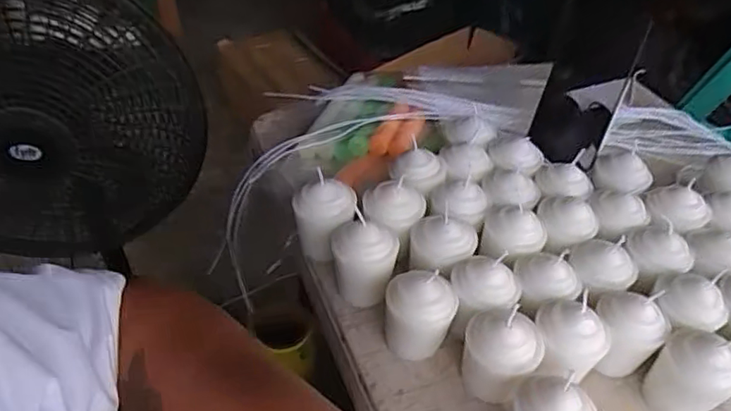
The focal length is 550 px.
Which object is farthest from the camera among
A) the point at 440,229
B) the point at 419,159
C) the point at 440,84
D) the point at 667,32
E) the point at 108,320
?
the point at 667,32

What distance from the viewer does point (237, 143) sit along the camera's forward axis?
1.999 m

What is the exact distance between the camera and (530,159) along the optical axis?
0.588 m

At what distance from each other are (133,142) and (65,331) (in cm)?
54.4

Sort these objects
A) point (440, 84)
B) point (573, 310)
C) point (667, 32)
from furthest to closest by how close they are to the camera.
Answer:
point (667, 32)
point (440, 84)
point (573, 310)

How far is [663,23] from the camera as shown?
4.360 feet

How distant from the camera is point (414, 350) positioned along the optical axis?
1.435 ft

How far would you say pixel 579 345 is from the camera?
1.344 ft

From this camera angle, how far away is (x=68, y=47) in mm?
708

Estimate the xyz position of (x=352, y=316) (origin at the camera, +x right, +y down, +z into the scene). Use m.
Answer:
(-0.011, 0.101, 0.490)

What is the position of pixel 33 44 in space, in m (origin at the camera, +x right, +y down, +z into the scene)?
(-0.413, -0.199, 0.704)

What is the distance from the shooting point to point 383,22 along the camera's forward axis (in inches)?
69.97

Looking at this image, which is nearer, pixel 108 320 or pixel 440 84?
pixel 108 320

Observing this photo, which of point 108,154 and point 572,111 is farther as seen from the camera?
point 108,154

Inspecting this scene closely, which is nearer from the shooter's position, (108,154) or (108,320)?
(108,320)

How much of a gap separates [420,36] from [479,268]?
1.504 metres

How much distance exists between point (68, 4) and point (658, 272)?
28.40 inches

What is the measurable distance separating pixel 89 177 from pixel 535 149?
23.12 inches

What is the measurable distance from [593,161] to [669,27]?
92.8 centimetres

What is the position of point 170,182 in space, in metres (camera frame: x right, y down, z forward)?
(-0.299, -0.033, 0.847)

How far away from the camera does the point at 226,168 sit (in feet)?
6.539

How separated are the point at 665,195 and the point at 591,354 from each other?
218 mm

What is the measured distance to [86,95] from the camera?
714 millimetres
